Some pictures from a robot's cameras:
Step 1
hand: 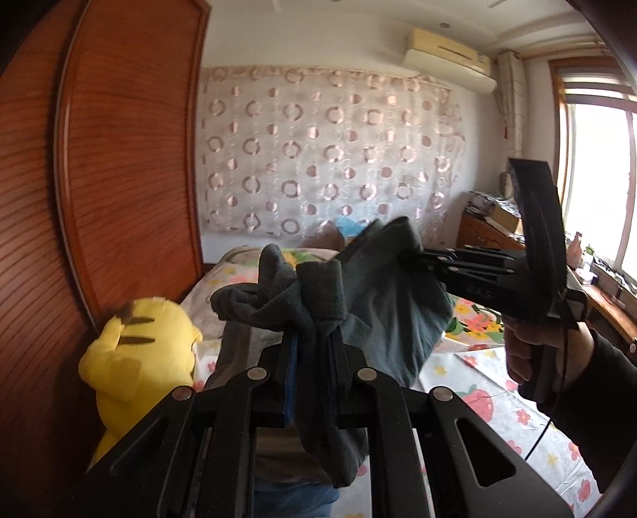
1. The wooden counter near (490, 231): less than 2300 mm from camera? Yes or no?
yes
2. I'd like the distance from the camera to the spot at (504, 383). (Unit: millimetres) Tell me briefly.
About 300 mm from the camera.
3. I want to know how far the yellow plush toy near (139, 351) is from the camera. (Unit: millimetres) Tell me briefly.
402 mm, roughly.
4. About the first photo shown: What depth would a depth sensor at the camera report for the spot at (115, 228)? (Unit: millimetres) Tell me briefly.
Close to 538 mm.
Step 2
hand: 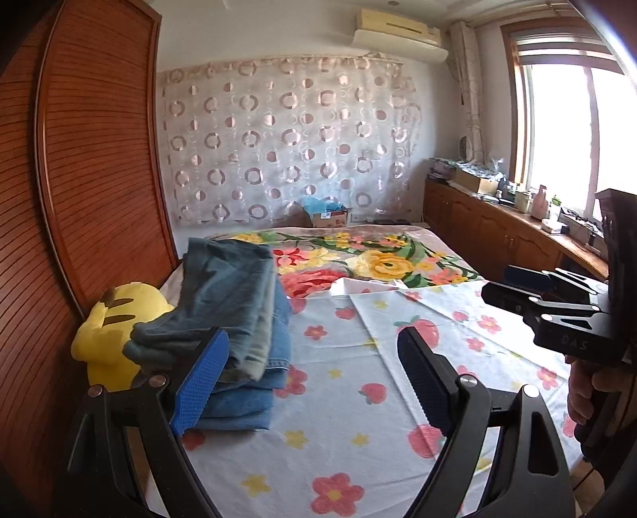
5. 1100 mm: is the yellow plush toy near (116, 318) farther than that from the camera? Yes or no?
no
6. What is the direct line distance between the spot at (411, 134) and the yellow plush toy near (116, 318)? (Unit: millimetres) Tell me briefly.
Approximately 2367 mm.
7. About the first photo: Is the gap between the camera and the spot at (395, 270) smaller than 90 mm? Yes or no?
no
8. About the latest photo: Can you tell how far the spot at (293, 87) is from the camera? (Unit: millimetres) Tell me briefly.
1589 mm.
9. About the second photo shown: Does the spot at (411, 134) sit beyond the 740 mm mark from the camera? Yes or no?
yes
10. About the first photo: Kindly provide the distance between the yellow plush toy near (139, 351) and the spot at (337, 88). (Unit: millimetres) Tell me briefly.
~2029 mm
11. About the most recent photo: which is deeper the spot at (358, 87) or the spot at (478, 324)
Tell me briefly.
Farther: the spot at (358, 87)
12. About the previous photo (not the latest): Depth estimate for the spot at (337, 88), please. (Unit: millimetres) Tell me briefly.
1545 mm, roughly.
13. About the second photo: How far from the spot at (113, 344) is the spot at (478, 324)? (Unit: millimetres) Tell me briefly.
733 mm or so.
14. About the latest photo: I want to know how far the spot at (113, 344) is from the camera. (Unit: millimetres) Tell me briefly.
376 mm, roughly.
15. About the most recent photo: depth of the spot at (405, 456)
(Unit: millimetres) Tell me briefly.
Close to 200 mm.
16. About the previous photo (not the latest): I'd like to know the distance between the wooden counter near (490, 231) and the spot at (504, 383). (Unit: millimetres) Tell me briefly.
Straight line: 1755 mm.
